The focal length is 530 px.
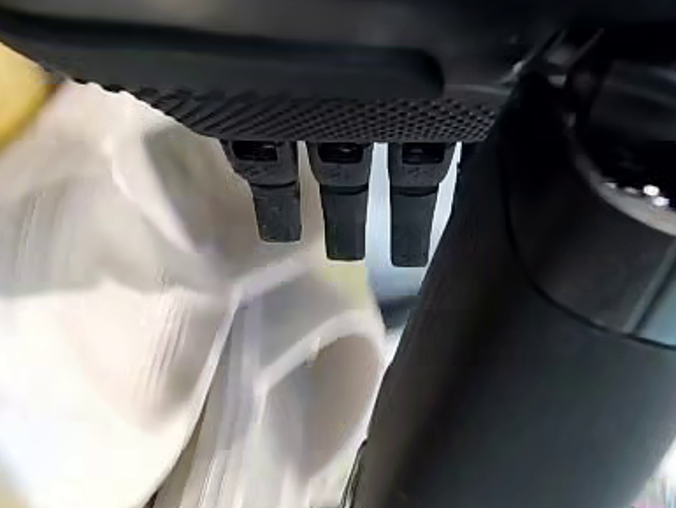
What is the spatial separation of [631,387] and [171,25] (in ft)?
0.20

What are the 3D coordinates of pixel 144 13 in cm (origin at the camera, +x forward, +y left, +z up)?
(5.2, 1.8, 2.3)

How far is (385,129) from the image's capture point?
3.00 inches

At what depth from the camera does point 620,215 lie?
0.05 meters

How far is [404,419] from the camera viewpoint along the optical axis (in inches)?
2.98

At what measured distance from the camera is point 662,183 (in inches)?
1.97

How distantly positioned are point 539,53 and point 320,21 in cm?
2.2

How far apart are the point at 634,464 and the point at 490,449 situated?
0.02 metres

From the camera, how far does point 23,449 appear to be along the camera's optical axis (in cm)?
12.6

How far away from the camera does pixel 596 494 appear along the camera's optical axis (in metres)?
0.07

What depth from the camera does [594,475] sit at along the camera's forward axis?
0.212 ft

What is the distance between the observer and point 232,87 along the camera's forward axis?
6.2 cm

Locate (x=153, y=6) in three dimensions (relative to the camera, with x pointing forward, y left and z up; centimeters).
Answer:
(5.2, 1.7, 2.3)

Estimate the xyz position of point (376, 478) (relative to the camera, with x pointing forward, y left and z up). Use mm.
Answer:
(84, -6, -35)

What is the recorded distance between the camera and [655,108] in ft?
0.16

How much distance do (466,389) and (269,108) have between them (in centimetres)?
4.5
